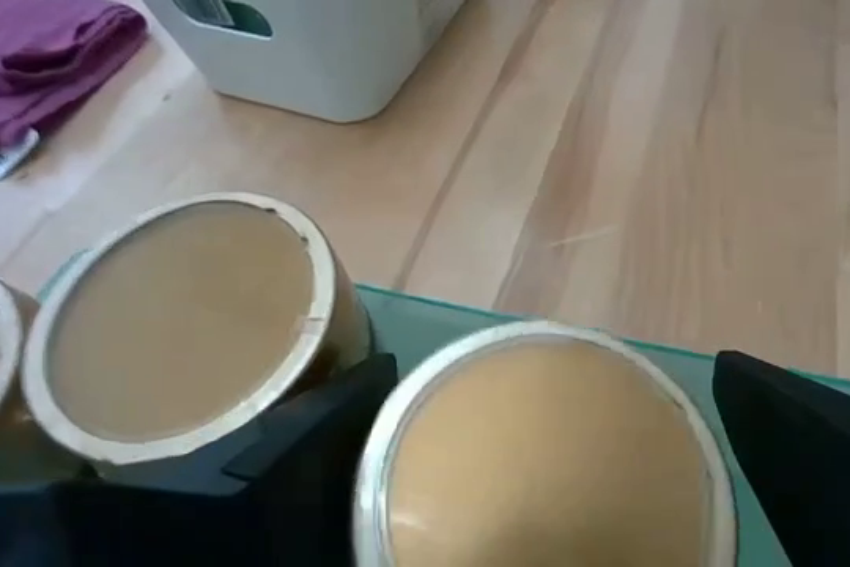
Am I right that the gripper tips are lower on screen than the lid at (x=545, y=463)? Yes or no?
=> No.
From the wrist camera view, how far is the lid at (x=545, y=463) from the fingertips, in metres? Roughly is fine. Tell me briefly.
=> The lid at (x=545, y=463) lies roughly 0.03 m from the fingertips.
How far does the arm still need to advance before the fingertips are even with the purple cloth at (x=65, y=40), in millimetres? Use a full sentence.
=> Moving straight along its axis, the tool tip reaches the level of the purple cloth at (x=65, y=40) after 241 mm.
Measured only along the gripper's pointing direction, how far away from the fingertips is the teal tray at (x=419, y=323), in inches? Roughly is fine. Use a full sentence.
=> Looking down the gripper's axis, the fingertips are behind the teal tray at (x=419, y=323) by 4 in.
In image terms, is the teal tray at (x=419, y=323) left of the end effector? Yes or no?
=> Yes.
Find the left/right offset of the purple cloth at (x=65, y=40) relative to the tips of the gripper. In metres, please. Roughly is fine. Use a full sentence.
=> I need to move sideways to line up with the purple cloth at (x=65, y=40), and the move is 0.28 m left.
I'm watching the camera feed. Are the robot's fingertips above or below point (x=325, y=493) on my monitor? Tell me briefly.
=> The robot's fingertips appear above point (x=325, y=493) in the 2D image.
